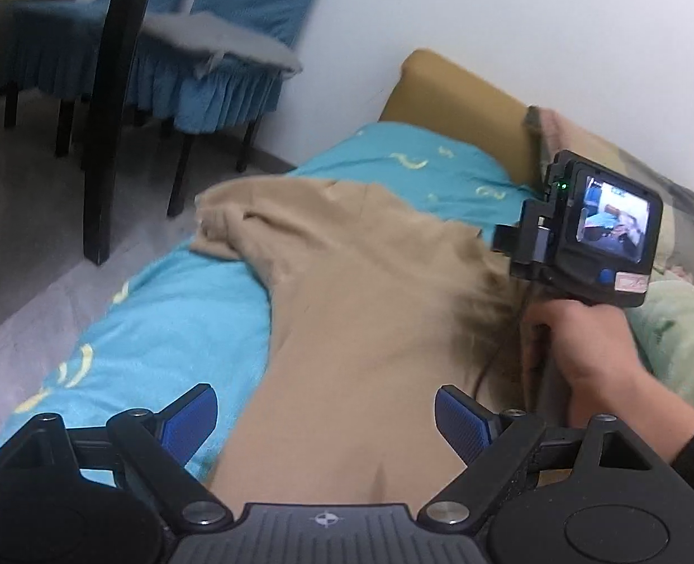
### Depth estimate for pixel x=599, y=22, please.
79.2 centimetres

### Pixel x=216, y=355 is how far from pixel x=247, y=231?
12.8 centimetres

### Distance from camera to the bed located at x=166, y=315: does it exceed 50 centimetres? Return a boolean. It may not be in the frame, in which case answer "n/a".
False

